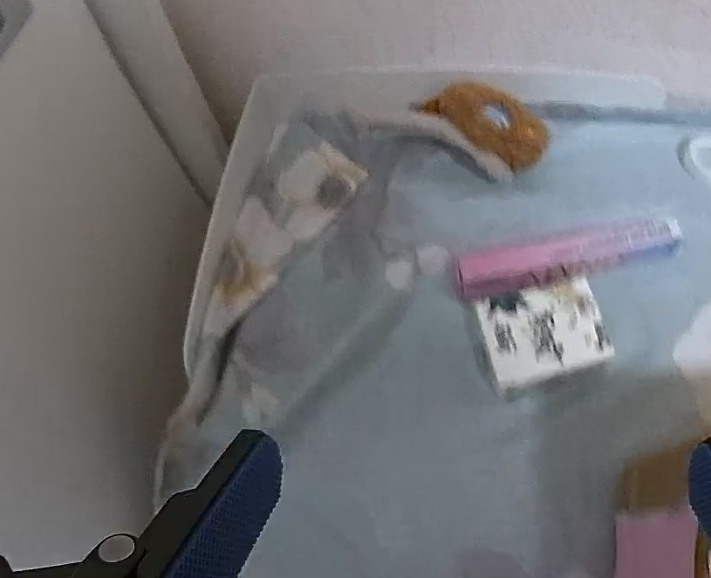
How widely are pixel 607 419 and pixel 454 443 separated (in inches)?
3.27

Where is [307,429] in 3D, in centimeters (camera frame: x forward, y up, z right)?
(28.1, -7.4, -2.7)

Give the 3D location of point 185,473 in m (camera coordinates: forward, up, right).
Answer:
(0.283, -0.101, -0.101)

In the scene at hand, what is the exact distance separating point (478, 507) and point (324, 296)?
14.7cm

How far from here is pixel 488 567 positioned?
23.1 cm

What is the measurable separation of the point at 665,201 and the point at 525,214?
0.326 ft

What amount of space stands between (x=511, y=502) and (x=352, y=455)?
8.5cm

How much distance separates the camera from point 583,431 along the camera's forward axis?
25.3cm

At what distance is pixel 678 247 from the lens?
294 mm

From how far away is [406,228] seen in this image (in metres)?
0.328

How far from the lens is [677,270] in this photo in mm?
286

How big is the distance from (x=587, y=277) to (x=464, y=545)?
0.550 ft

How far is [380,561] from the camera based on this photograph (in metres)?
0.242

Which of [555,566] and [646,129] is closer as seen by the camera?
[555,566]

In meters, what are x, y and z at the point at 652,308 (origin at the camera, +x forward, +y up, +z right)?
(0.277, -0.010, 0.170)

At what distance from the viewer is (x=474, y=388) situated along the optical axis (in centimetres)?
27.5

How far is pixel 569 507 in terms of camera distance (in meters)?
0.238

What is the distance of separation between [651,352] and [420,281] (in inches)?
5.48

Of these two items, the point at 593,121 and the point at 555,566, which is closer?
the point at 555,566

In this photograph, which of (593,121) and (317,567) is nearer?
(317,567)

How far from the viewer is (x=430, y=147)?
1.176ft
